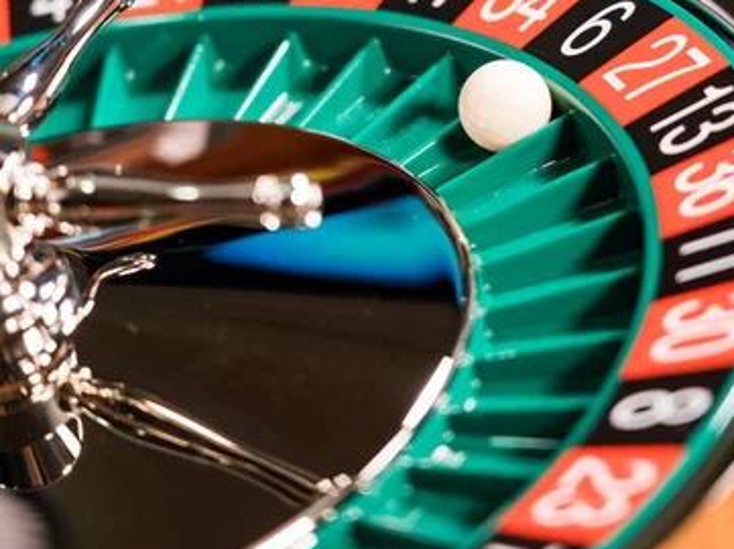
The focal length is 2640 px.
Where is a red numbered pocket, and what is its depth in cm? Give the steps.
Pixel: (590, 493)
Edges: (507, 533), (680, 452)
Apparent size = sqrt((680 - 507)^2 + (533 - 452)^2) = 191 px
Real size ≈ 3.0 cm
Depth = focal length * real size / apparent size = 2640 * 3.0 / 191 = 41.5 cm
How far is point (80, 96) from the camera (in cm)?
55.9
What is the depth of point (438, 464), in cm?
44.2
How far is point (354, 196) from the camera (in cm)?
48.7
